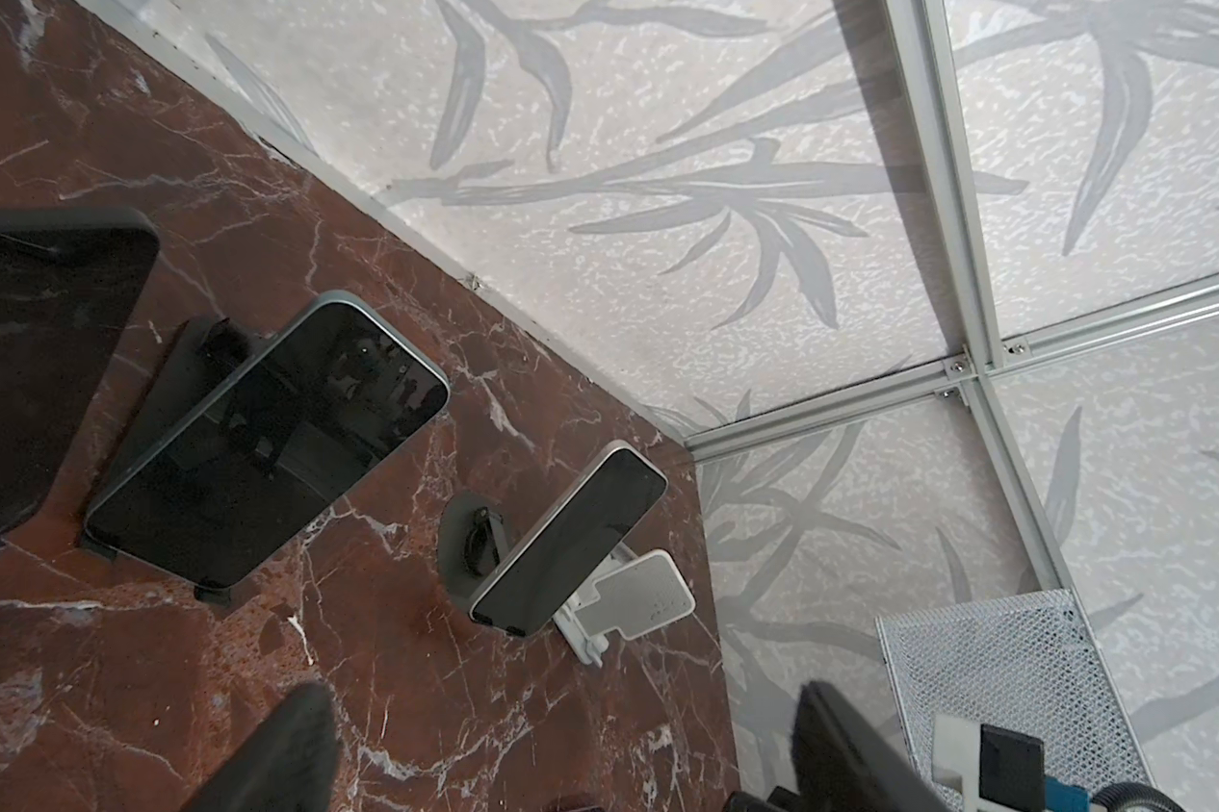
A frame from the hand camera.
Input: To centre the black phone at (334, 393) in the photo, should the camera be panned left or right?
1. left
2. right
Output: 1
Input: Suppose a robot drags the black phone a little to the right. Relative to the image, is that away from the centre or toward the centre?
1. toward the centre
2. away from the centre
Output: 1
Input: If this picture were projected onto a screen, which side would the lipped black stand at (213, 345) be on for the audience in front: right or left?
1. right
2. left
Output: 2
